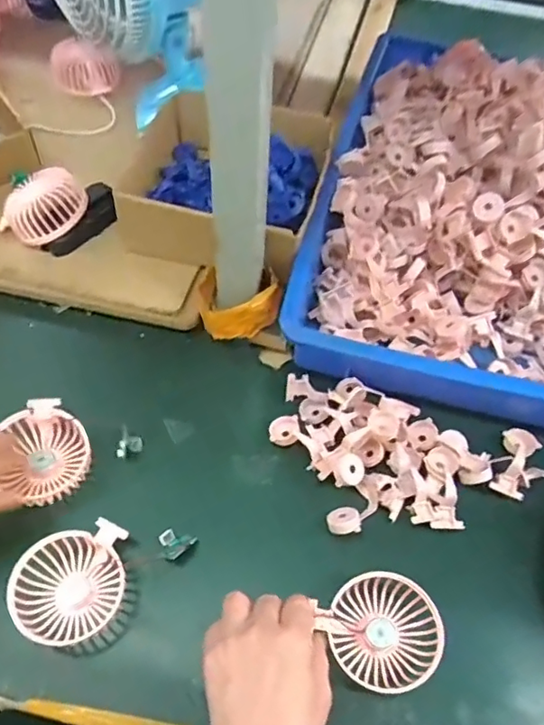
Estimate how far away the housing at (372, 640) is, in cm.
44.8
